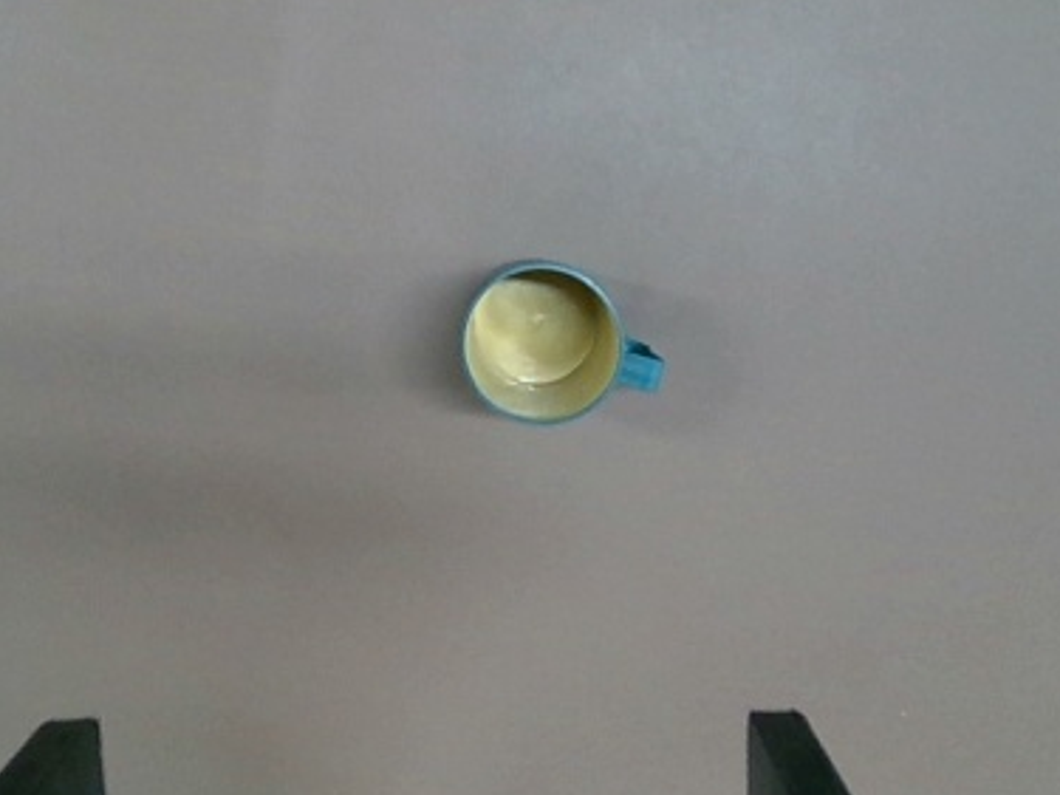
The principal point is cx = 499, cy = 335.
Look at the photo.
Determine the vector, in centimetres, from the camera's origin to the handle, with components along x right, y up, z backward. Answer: (8.0, -1.7, -60.0)
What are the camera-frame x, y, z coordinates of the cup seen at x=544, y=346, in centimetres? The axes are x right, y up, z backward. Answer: (2.6, -0.6, -63.5)
